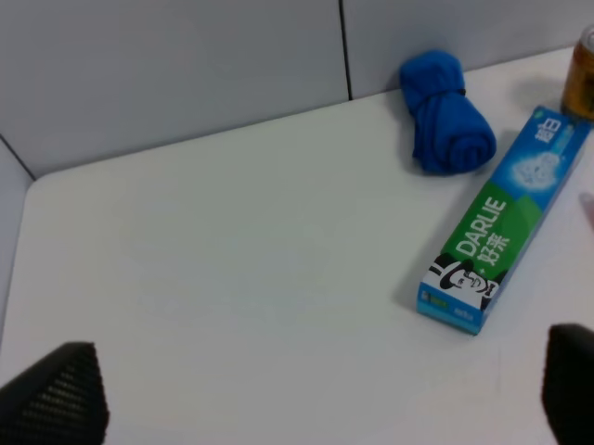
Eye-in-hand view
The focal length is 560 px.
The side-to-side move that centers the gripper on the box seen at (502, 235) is 6.6 in right.
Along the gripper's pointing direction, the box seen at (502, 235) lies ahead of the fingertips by 13.2 in.
